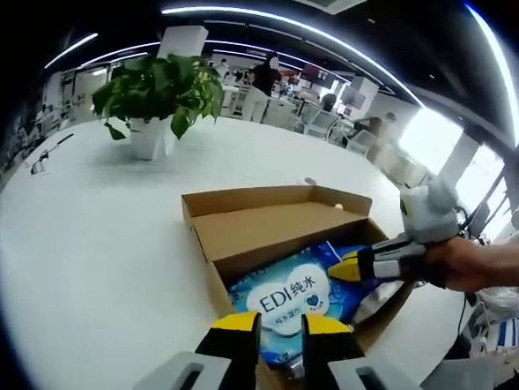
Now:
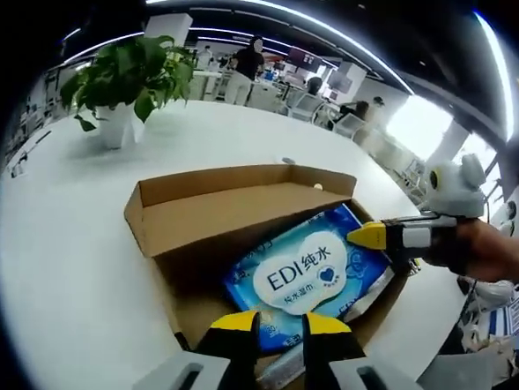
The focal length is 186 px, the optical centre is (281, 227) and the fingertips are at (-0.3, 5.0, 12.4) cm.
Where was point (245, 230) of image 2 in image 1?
[273, 247]
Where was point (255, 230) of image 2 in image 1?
[280, 249]
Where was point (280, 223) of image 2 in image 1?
[302, 243]
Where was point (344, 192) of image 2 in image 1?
[361, 212]
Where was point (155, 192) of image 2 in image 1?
[194, 206]
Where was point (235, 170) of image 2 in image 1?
[265, 190]
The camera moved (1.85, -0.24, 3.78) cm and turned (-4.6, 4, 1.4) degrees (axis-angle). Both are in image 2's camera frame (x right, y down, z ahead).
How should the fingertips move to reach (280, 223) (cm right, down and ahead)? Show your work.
Same point in image 1: (302, 243)
Lens distortion: small
Corrected for the turn = (302, 243) rotated by (4.6, -4, -1.4) degrees = (289, 228)
Disparity in x = 289 - 280 = 9 px, too small to triangulate
Estimated depth ~ 20.4 cm
Right of the camera = (x - centre x) * depth / focal length = (280 - 281) * 20.4 / 186 = -0.1 cm
Down from the camera = (y - centre y) * depth / focal length = (223 - 227) * 20.4 / 186 = -0.4 cm
From the fingertips = (right, down, depth) - fingertips = (-0.1, -0.4, 20.4) - (-0.3, 5.0, 12.4) = (0.2, -5.4, 8.0) cm
Is that point where the fingertips would close? no
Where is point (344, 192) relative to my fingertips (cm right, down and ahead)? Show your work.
Same point in image 1: (361, 212)
Lens distortion: small
Corrected for the turn = (361, 212) rotated by (4.6, -4, -1.4) degrees = (346, 196)
Disparity in y = 196 - 192 = 4 px, too small to triangulate
Estimated depth ~ 31.4 cm
Right of the camera ~ 11.1 cm
Down from the camera ~ -6.1 cm
From the fingertips = (right, down, depth) - fingertips = (11.1, -6.1, 31.4) - (-0.3, 5.0, 12.4) = (11.4, -11.1, 19.0) cm
Is that point where the fingertips would close? no
